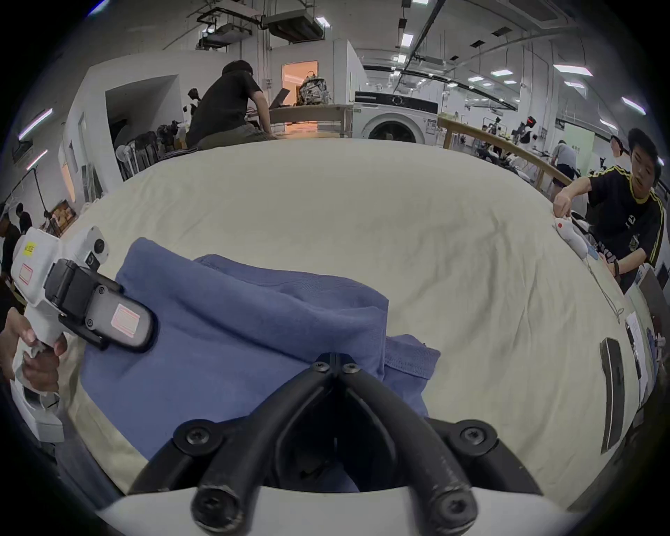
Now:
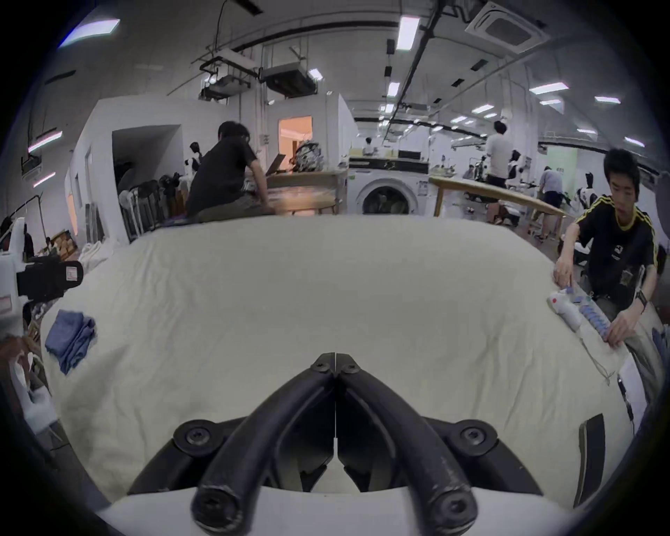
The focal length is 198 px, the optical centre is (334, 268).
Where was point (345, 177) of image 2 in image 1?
[351, 110]
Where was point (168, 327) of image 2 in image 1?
[162, 213]
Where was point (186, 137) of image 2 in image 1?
[183, 85]
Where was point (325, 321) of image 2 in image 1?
[323, 189]
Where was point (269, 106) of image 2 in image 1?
[272, 51]
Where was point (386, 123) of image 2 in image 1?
[398, 73]
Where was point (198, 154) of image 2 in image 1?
[197, 100]
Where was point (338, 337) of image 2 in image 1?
[336, 199]
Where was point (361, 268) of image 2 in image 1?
[363, 164]
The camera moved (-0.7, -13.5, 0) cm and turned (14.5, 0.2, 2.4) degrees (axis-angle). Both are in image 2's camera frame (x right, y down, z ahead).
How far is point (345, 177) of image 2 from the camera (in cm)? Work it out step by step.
Match in image 1: (351, 110)
Lens distortion: too large to triangulate
Depth ≈ 135.2 cm
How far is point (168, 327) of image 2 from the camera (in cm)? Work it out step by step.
Match in image 1: (162, 213)
Lens distortion: too large to triangulate
Depth ≈ 28.8 cm
